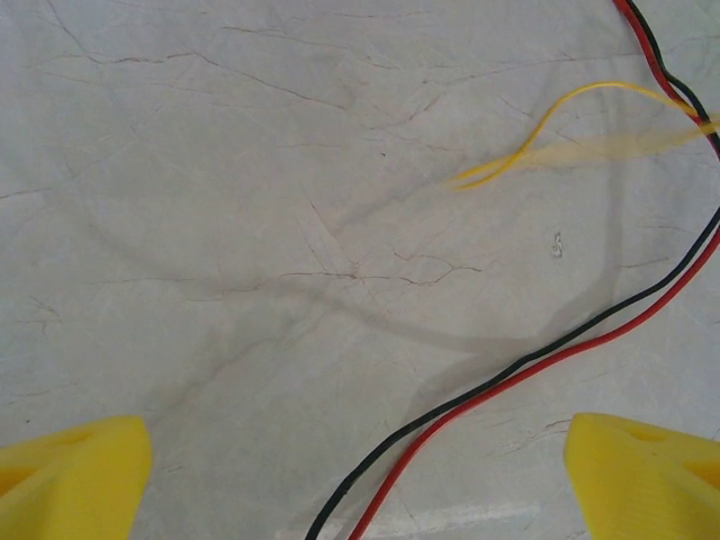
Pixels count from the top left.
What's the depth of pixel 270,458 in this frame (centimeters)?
The camera is 14.7 cm from pixel 270,458.
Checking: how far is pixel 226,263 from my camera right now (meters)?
I'd say 0.154 m.
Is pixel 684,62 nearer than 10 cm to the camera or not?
no
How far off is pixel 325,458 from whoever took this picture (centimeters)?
Close to 15.0 cm.
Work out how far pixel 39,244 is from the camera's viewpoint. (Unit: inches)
Approximately 5.6 in.
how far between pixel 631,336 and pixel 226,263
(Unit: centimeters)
roughly 16.7 cm
